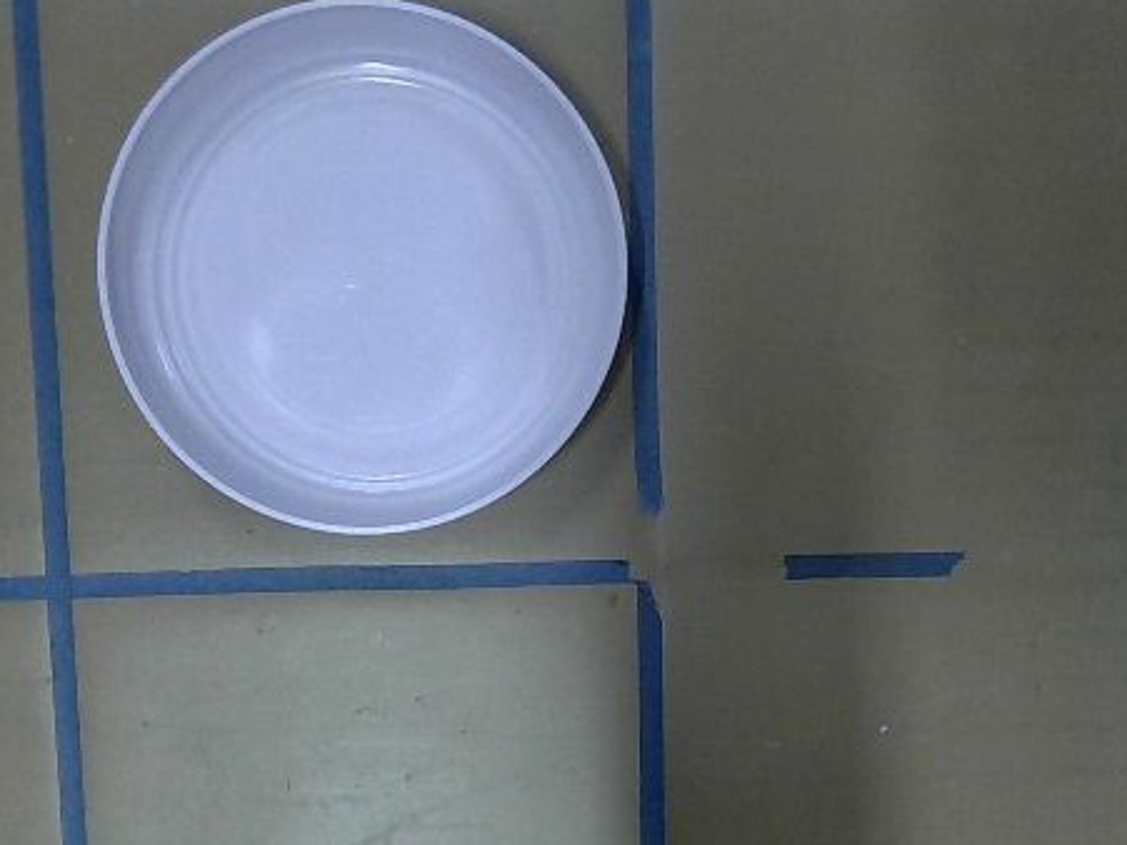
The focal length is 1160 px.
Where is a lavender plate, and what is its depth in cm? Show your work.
Position in the image: (366, 266)
Opposite edges: (98, 266), (625, 266)
Size in pixels = 625 - 98 = 527 px
Real size ~ 20.2 cm
Distance from the camera = focal length * real size / size in pixels = 1160 * 20.2 / 527 = 44.5 cm
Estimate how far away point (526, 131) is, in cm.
45.4
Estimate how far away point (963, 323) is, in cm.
47.3
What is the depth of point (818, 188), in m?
0.466
